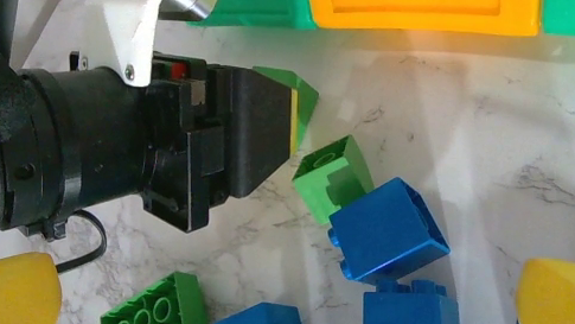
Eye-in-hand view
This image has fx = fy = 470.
<question>Closer to the gripper's fingertips: the green brick seen at <307, 96> or the blue brick seen at <387, 234>?</question>
<answer>the blue brick</answer>
<question>Does the green brick seen at <307, 96> need to move down or up in the image so that it reaches the green lego seen at <155, 322>?</question>
<answer>down</answer>
<question>As pictured, are the gripper fingers to the right or the left of the green lego seen at <155, 322>?</question>
<answer>right</answer>
